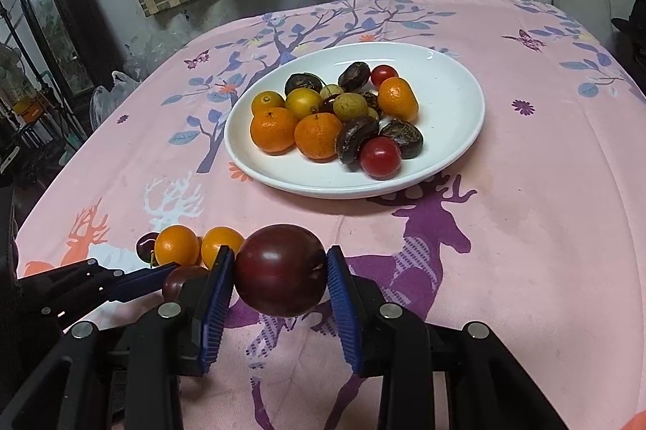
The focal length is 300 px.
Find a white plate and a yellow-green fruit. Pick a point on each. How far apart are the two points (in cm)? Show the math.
White plate: pixel (450, 98), depth ≈ 25.8 cm
Yellow-green fruit: pixel (350, 104), depth ≈ 23.4 cm
Difference in the image plane ≈ 11.4 cm
Depth difference = 25.8 − 23.4 = 2.4 cm
Straight-line distance = √(difference in the image plane² + depth difference²) = √(11.4² + 2.4²) = 11.6 cm
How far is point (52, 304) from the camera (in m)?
0.136
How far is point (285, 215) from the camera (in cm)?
23.7
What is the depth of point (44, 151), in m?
2.409
